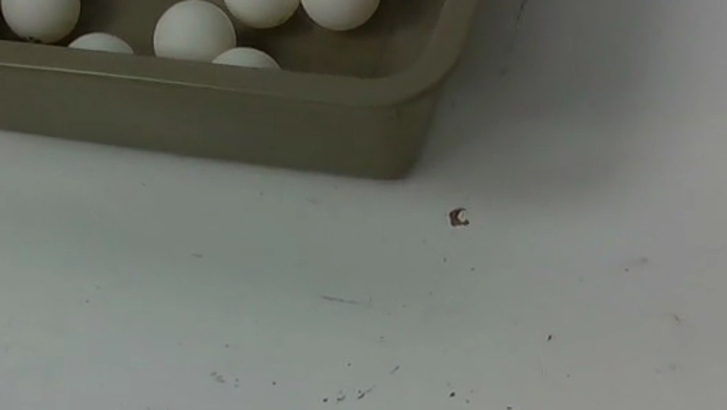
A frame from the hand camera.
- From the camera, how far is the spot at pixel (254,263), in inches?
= 22.1
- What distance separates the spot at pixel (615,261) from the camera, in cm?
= 53.6
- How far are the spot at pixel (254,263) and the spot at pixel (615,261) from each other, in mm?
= 156
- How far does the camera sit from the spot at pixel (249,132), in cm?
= 55.7
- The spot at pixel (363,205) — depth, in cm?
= 57.3
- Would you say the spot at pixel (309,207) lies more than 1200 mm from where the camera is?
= no
